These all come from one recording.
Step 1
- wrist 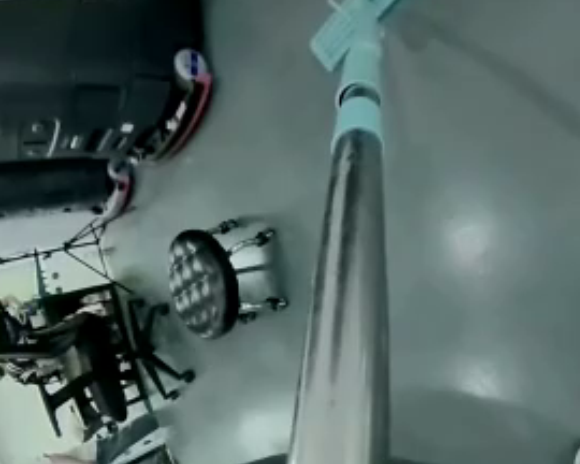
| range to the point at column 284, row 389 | 106 centimeters. |
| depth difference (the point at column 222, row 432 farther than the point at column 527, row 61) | 100 centimeters. |
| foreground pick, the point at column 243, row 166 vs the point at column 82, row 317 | The point at column 243, row 166. |
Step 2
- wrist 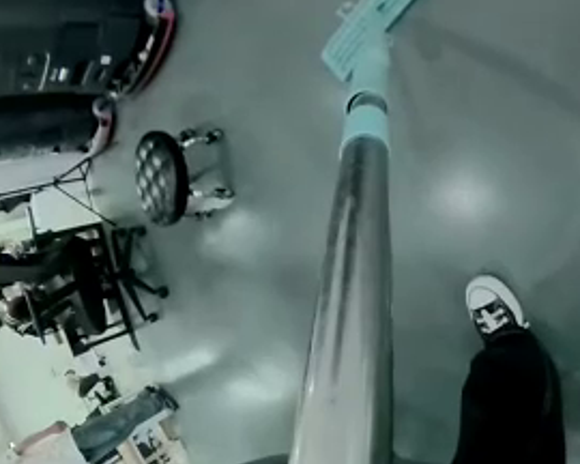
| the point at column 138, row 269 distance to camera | 211 centimeters. |
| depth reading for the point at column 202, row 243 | 143 centimeters. |
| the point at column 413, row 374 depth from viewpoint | 80 centimeters. |
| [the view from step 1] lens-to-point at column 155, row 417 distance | 227 centimeters. |
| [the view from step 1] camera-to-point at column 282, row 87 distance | 91 centimeters. |
